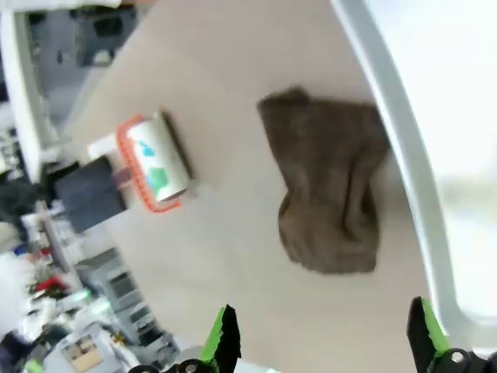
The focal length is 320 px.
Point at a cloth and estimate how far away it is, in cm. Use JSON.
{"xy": [330, 186], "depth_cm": 25.2}
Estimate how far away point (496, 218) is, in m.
0.191
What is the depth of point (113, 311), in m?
1.842
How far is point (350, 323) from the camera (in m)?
0.335
